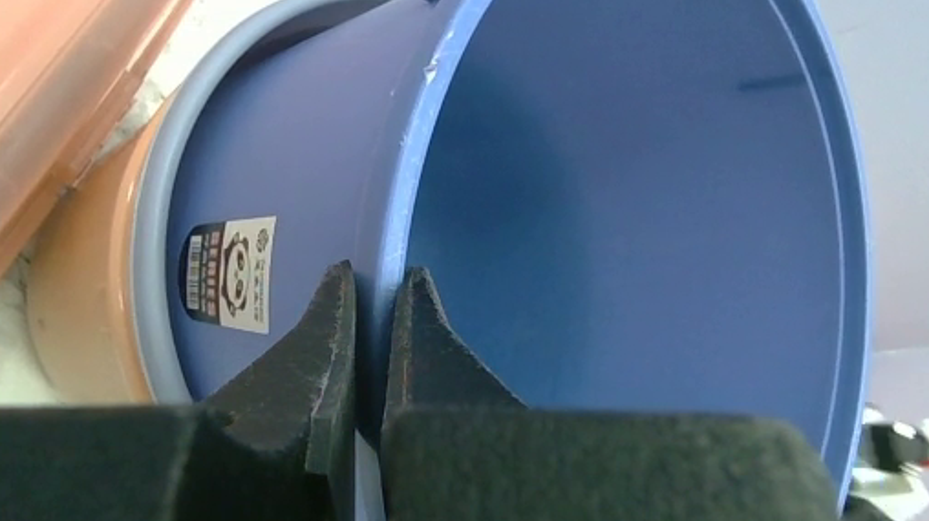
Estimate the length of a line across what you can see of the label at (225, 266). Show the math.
True span ~ 2.8 cm
Edge pixels: (222, 323), (229, 221)
Apparent span = sqrt((229 - 222)**2 + (323 - 221)**2) = 102 px
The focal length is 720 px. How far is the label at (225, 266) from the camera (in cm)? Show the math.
Distance from the camera = focal length * true span / apparent span = 720 * 2.8 / 102 = 19.8 cm
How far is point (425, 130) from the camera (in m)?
0.14
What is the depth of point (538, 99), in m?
0.31
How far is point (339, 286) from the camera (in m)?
0.13
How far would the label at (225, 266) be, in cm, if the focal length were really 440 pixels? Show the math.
Distance from the camera = focal length * true span / apparent span = 440 * 2.8 / 102 = 12.1 cm
